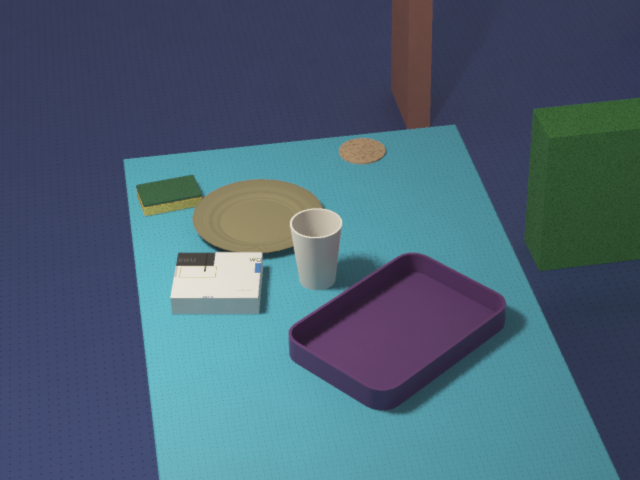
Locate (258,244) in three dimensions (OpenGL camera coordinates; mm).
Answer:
(-104, -8, -2587)

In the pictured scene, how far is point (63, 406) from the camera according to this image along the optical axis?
3.480 metres

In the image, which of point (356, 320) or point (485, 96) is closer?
point (356, 320)

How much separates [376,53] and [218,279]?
97.35 inches

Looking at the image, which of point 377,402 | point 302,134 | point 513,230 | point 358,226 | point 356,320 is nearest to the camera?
point 377,402

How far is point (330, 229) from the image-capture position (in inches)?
98.05

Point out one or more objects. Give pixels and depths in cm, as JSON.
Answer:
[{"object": "coaster", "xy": [362, 151], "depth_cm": 283.0}, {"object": "cup", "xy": [316, 246], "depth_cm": 242.8}]

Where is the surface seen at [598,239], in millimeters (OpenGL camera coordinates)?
(701, 1, -3830)

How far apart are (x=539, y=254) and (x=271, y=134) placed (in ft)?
3.218

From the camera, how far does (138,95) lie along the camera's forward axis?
463.9cm

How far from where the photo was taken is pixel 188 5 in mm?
5129

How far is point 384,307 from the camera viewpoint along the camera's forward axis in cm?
244.5

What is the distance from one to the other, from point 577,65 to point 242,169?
219.3cm

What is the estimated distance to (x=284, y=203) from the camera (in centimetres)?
269.3

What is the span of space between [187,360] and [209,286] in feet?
0.494

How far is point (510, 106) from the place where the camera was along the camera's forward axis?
4.537m

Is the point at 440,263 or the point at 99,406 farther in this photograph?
the point at 99,406

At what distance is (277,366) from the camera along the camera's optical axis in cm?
233.6
